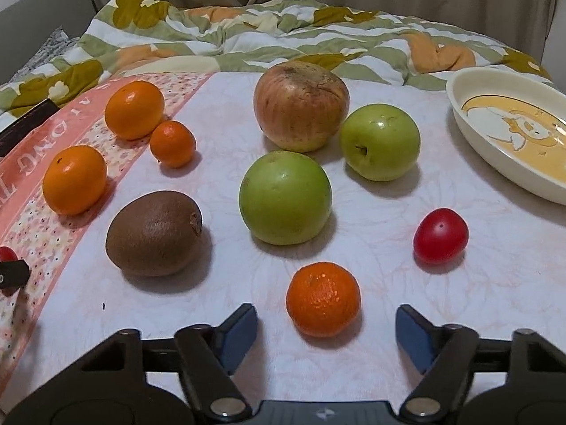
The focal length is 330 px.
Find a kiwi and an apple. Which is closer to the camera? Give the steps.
Kiwi: pixel (155, 236), depth ≈ 15.7 cm
Apple: pixel (380, 139), depth ≈ 20.0 cm
Depths: 15.7 < 20.0
Answer: kiwi
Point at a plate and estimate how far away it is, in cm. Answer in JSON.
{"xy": [531, 131], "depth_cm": 27.5}
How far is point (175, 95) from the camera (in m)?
0.318
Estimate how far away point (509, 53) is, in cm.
86.0
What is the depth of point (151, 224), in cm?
16.0
